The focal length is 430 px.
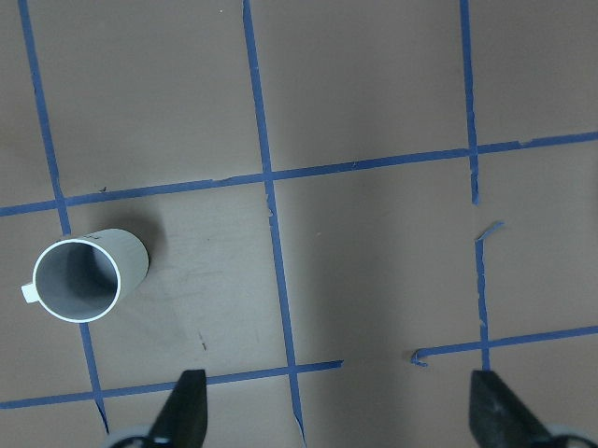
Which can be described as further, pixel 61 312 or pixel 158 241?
pixel 158 241

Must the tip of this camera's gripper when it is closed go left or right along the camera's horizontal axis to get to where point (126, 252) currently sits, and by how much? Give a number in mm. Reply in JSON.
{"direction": "left", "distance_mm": 195}

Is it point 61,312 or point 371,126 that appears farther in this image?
point 371,126

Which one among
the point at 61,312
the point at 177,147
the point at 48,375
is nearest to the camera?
the point at 61,312

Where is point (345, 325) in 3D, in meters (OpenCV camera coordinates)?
(0.053, 0.122, 0.530)

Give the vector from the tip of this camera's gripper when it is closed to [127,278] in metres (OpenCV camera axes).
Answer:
(-0.189, -0.004, 0.279)

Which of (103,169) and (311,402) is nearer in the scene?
(103,169)

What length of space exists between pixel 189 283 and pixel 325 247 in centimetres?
16.8

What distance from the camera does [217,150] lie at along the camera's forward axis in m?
0.497

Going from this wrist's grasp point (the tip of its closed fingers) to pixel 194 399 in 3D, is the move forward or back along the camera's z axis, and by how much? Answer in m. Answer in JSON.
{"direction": "back", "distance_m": 0.029}

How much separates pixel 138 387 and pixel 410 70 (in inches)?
19.62

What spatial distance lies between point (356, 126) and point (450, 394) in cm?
35.3

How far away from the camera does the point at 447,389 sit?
1.787ft

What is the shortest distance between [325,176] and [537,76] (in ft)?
0.882

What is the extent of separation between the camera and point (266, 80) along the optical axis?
19.22 inches

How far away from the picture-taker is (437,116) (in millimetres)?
499

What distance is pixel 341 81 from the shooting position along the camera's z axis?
0.491m

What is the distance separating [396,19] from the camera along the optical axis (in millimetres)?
483

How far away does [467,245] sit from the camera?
520mm

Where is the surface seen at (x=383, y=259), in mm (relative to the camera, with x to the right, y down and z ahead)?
(98, 40, 520)

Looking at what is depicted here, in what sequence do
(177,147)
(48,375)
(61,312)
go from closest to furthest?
(61,312) < (177,147) < (48,375)

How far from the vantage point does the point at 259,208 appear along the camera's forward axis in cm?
50.8

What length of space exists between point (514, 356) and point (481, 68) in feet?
1.152

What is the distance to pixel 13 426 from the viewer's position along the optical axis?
0.535 meters

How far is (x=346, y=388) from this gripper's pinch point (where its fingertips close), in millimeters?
410

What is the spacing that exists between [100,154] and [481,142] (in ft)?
1.441

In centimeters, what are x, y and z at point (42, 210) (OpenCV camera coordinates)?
(-30.0, -1.8, 50.2)
